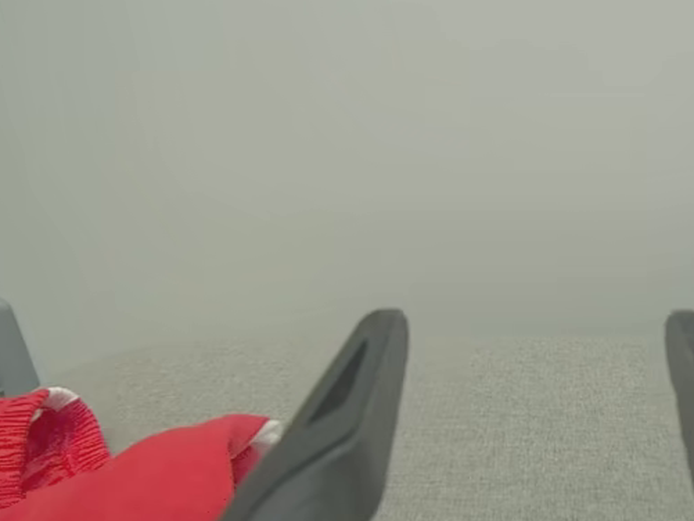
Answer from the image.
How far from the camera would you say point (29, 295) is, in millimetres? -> 955
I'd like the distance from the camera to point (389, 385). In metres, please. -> 0.094
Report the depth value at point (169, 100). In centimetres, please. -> 78.4
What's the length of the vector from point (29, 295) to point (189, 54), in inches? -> 15.2
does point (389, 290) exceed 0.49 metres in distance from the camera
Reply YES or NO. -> YES
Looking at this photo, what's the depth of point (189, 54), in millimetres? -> 757
